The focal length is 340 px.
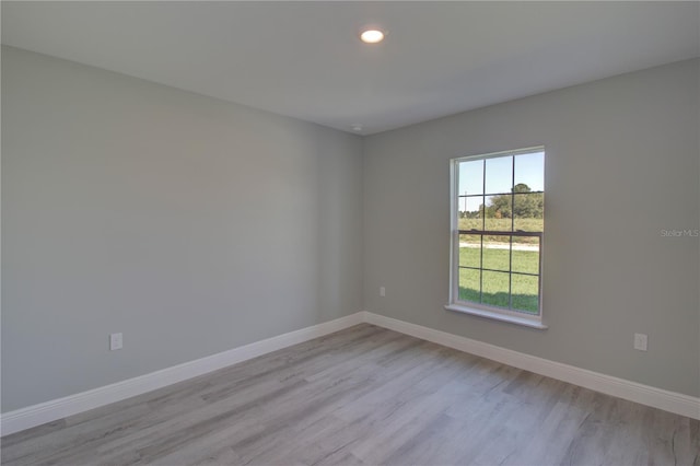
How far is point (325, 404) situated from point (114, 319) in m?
1.73

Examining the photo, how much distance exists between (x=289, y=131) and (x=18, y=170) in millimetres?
2212

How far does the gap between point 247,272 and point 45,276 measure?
1502 millimetres

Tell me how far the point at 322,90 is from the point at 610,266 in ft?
8.97

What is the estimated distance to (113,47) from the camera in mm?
2188

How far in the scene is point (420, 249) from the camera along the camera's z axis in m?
3.94

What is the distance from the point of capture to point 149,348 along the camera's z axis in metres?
2.74

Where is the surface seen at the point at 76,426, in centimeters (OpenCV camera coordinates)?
(-184, 129, 226)

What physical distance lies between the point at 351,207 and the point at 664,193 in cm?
299

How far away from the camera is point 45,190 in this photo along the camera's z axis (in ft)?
7.51

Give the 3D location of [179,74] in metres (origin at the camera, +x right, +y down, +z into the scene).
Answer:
(-1.31, -1.22, 2.60)

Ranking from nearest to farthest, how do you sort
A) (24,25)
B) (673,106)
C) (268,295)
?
(24,25), (673,106), (268,295)

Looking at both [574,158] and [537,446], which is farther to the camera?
[574,158]

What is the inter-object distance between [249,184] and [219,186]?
32 centimetres

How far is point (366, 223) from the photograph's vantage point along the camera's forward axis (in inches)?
178

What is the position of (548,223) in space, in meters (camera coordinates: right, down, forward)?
(1.74, -0.08, 2.96)

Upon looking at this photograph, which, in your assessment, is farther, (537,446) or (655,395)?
(655,395)

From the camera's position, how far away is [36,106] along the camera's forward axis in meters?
2.24

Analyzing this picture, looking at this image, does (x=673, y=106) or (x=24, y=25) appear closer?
(x=24, y=25)

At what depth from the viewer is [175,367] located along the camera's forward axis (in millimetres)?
2873

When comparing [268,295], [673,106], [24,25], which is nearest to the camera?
[24,25]

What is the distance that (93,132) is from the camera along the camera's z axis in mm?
2459

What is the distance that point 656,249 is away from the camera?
96.7 inches
